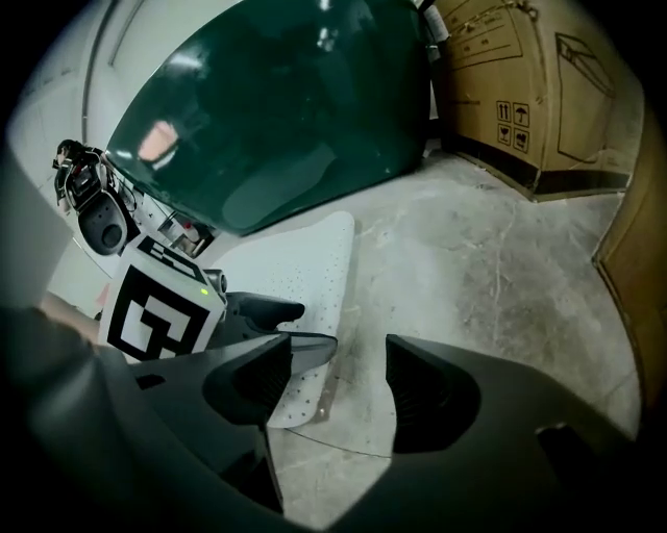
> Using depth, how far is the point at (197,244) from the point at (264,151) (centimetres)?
78
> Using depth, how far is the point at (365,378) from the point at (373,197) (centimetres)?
39
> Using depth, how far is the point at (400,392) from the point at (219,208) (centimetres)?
59
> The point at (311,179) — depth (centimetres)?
39
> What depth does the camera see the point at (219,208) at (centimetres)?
42
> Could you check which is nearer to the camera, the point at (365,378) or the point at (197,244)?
point at (365,378)
